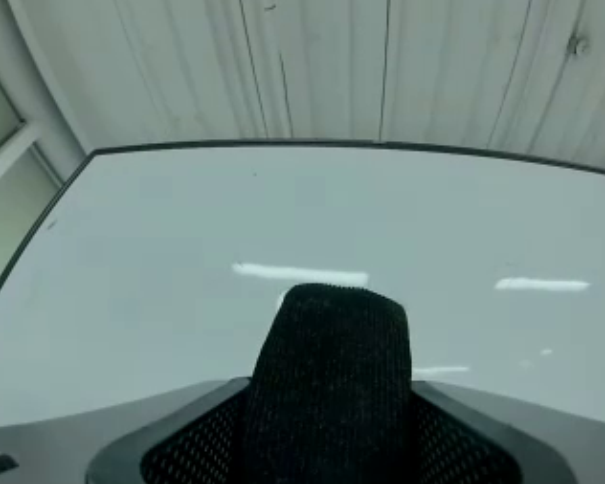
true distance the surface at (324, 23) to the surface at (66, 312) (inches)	56.4
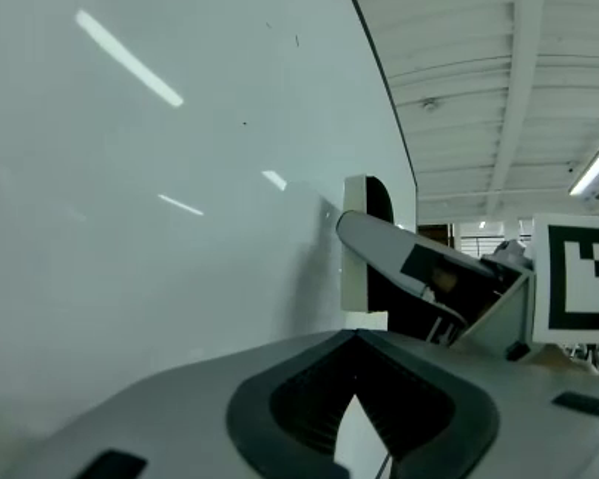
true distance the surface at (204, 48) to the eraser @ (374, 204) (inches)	6.3
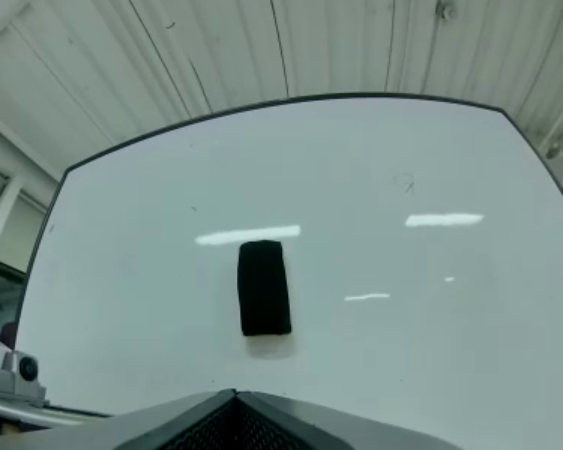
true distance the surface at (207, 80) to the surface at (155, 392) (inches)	62.8
